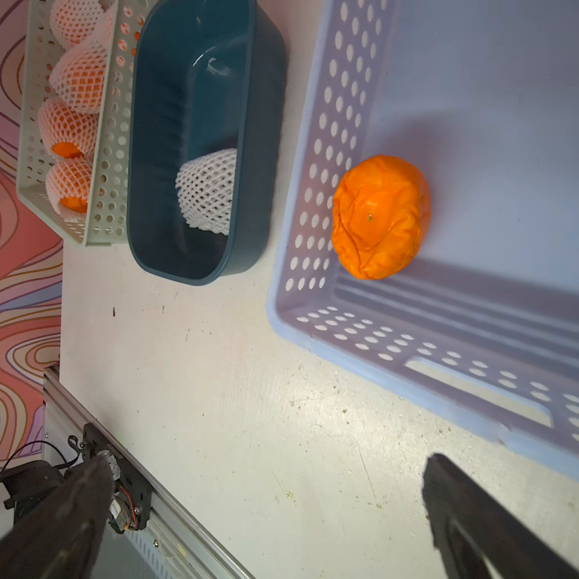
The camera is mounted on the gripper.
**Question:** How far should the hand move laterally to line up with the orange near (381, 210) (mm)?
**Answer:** Approximately 70 mm to the right.

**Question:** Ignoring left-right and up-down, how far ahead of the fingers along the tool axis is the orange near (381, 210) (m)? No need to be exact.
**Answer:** 0.15 m more.

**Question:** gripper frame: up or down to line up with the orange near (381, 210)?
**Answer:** The gripper should go up.

